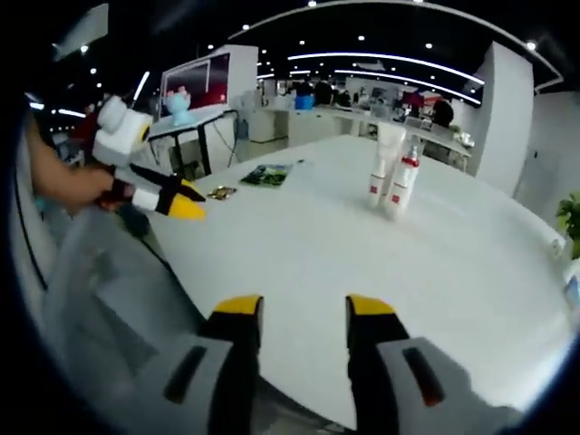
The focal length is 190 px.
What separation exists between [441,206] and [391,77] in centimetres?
592.4

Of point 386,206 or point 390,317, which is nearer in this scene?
point 390,317

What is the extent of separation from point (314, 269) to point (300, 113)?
3.047 meters

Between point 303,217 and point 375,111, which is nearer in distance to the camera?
point 303,217

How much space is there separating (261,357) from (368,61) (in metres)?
6.536

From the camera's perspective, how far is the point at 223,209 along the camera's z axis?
1.266 ft

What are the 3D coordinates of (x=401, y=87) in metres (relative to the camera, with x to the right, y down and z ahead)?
(2.893, -3.646, 4.103)

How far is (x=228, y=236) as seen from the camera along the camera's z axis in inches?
12.45

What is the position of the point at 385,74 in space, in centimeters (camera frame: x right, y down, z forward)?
(249.2, -414.3, 420.8)

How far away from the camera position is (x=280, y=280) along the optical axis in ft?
0.819

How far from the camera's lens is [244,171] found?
56.0 cm

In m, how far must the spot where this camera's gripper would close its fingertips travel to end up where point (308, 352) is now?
0.106

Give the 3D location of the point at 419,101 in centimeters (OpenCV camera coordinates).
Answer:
(283.8, -269.4, 341.5)

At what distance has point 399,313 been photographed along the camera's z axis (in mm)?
203

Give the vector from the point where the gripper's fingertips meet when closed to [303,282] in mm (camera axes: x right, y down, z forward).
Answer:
(-11, 41, 121)

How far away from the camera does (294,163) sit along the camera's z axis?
625 millimetres

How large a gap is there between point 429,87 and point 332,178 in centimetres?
591.8

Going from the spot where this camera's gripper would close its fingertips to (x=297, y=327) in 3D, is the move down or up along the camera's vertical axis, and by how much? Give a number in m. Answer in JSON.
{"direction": "down", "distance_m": 0.079}

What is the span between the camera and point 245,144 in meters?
3.701

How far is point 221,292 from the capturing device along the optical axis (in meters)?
0.224

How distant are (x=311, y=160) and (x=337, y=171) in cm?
12.3

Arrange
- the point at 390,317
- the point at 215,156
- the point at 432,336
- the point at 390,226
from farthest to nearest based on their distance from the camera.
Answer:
the point at 215,156, the point at 390,226, the point at 432,336, the point at 390,317

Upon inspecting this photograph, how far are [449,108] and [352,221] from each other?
419.1 cm

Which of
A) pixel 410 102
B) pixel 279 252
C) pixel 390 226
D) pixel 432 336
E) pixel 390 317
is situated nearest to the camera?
pixel 390 317

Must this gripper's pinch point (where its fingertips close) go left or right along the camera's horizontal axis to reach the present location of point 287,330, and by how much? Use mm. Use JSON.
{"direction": "left", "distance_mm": 29}

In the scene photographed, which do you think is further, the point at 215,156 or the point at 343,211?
the point at 215,156

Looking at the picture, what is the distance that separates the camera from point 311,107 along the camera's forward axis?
2.934 metres
